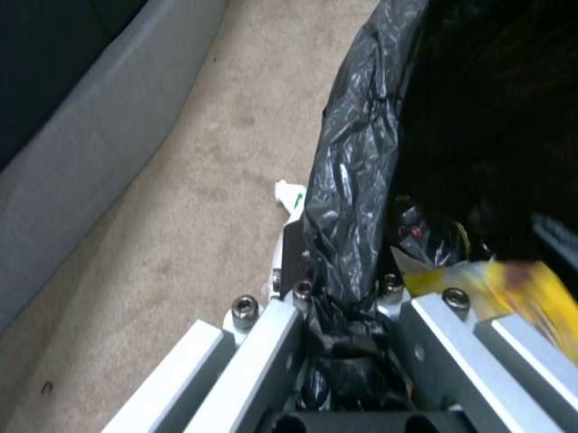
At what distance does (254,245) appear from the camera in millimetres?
525

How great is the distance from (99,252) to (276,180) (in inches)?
14.11

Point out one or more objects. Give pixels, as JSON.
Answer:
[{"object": "black bag", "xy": [353, 198]}]

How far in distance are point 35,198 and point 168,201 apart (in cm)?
20.7

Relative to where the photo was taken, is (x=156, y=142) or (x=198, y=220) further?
(x=156, y=142)

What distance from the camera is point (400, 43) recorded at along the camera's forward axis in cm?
11.6

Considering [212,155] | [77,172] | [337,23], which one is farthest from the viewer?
[337,23]

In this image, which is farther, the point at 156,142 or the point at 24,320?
the point at 156,142

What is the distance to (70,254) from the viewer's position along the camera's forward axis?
22.80 inches

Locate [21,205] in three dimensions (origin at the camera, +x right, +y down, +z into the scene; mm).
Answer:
(-418, -23, 463)

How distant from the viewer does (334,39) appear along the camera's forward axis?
803mm

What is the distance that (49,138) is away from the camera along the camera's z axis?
464 mm

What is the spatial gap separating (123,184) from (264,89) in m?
0.361

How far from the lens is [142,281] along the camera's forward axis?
0.529 meters

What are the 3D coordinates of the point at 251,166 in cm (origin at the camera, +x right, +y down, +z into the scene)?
(-7.7, -8.9, 61.7)

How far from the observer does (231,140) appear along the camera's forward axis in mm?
665

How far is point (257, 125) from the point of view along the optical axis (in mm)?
676

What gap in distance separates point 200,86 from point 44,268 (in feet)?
1.512
